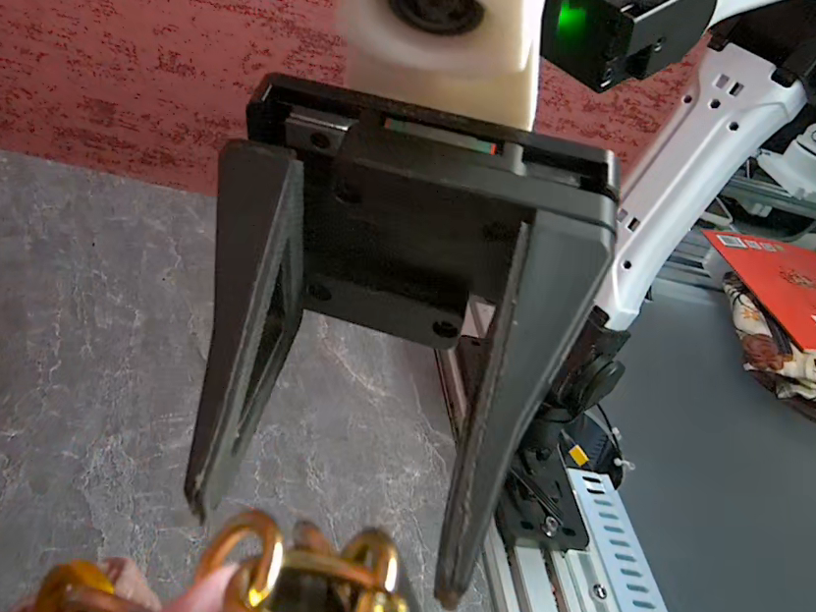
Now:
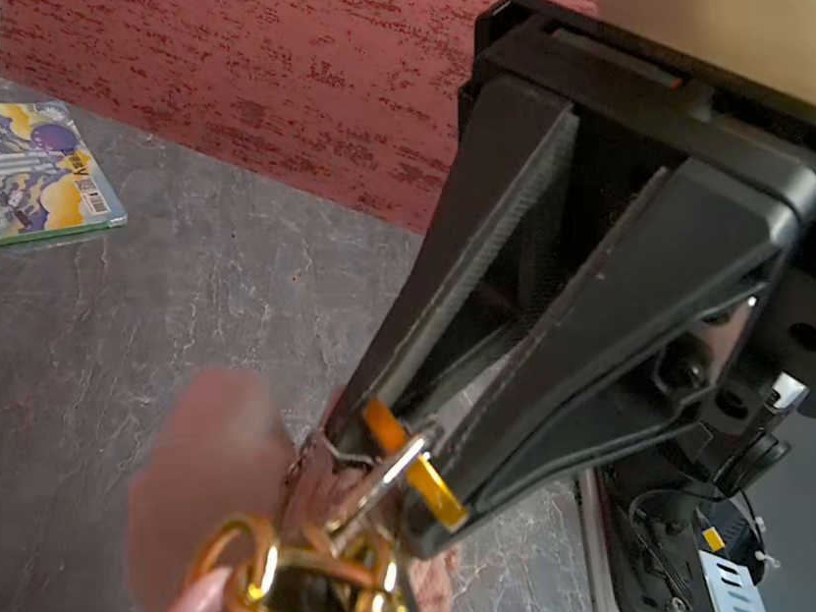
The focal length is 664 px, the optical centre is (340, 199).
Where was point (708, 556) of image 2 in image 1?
[574, 472]
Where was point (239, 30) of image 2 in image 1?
[75, 27]
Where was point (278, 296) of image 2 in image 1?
[148, 299]
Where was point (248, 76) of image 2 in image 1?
[92, 73]
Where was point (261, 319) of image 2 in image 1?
[132, 326]
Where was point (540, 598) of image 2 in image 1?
[430, 545]
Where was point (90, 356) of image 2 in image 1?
out of view
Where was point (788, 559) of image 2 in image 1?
[641, 460]
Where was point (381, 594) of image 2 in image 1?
on the gripper
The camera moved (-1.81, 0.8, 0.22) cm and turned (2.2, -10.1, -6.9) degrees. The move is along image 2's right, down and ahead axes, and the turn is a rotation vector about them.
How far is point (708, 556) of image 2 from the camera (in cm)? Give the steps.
Match in image 1: (574, 472)
Lens distortion: small, but non-square pixels can throw off triangulation
Estimated depth ≈ 51.0 cm
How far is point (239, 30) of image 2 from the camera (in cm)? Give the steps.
Match in image 1: (75, 27)
Lens distortion: small, but non-square pixels can throw off triangulation
Estimated depth ≈ 74.6 cm
